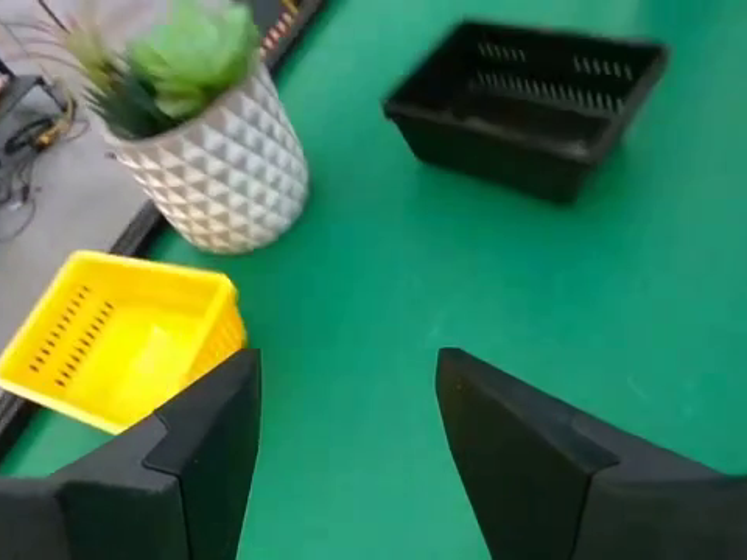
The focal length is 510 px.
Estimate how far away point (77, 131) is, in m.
2.53
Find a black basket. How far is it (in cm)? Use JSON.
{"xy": [512, 109], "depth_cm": 41.4}
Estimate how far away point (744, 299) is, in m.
0.28
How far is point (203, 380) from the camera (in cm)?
8.8
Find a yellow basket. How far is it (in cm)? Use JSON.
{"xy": [133, 327], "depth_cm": 40.8}
